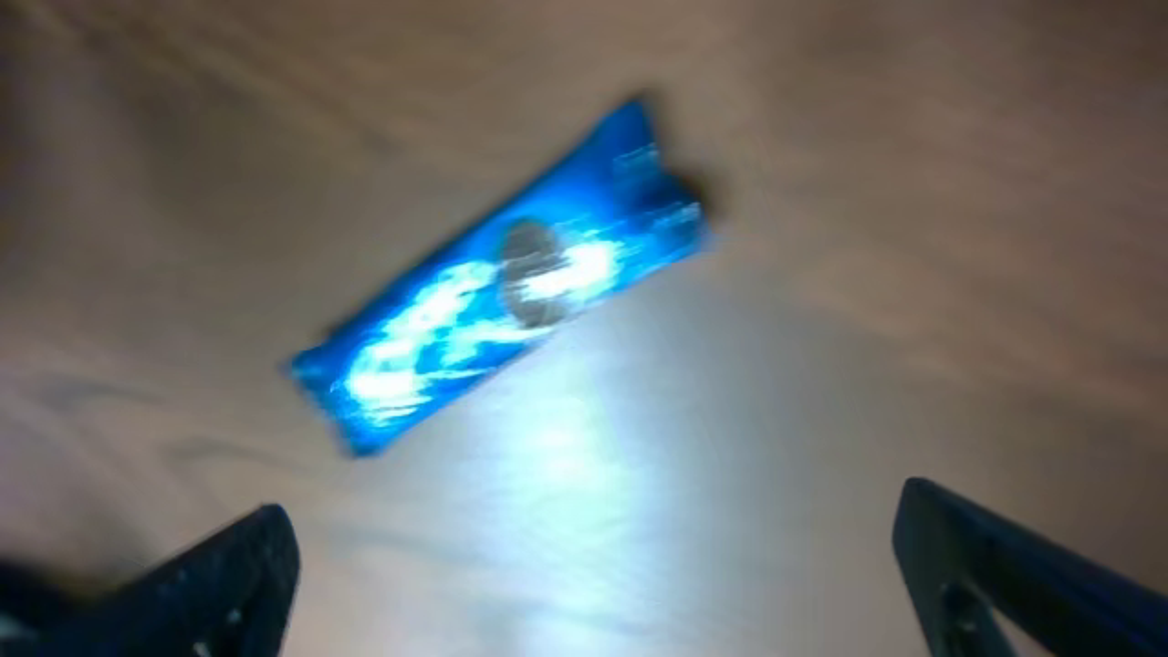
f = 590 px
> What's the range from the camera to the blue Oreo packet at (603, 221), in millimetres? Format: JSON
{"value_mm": 225}
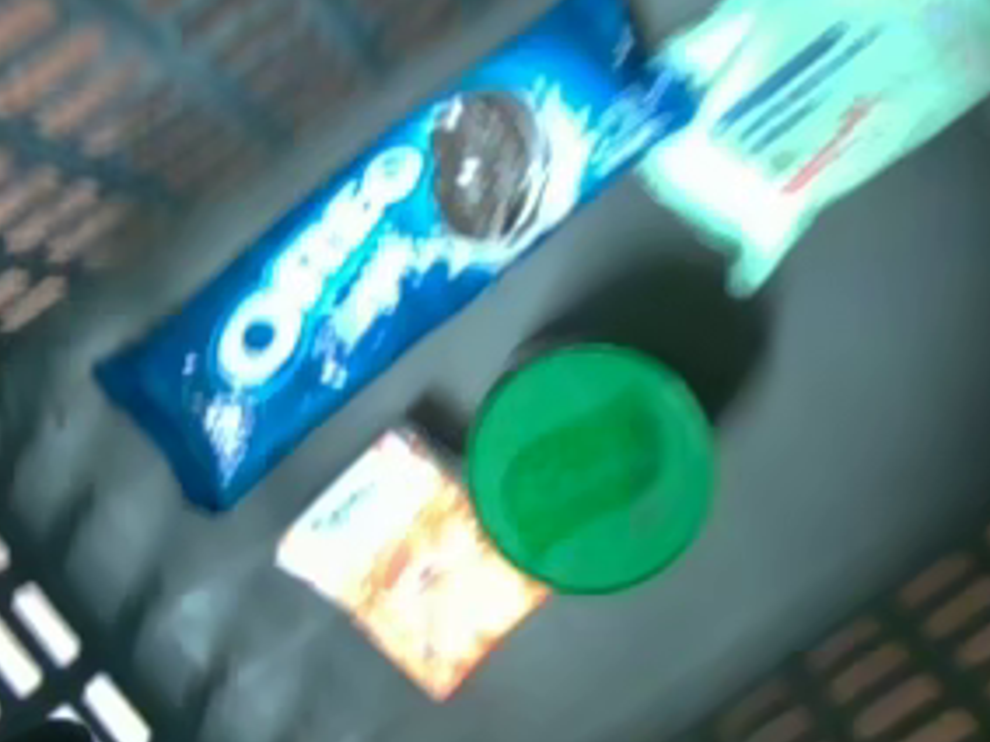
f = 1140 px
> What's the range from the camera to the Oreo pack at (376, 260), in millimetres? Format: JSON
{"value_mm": 349}
